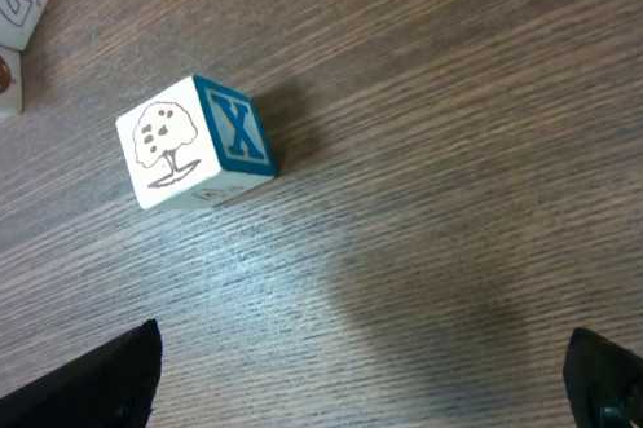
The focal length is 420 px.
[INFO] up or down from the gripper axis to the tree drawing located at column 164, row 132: up
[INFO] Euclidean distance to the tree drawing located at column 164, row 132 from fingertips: 80mm
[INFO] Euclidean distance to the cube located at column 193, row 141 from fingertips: 71mm
